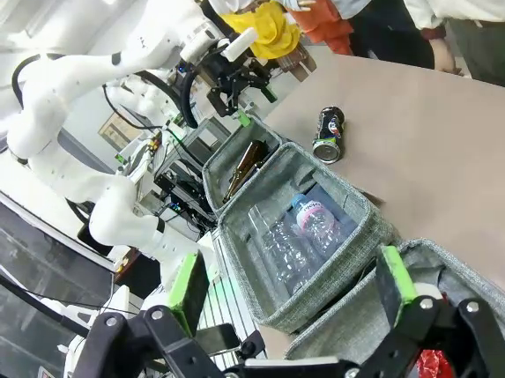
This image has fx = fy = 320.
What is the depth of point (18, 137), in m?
0.57
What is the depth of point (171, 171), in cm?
231.4
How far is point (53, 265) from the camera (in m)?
2.62
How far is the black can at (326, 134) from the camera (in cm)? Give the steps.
Actual size ≈ 5.3 cm
Endpoints: (317, 134), (342, 135)
Size in the image = √((342 − 317)² + (135 − 134)²) = 25 px
Distance from the camera = focal length × actual size / size in the image = 320 × 5.3 / 25 = 67.8 cm
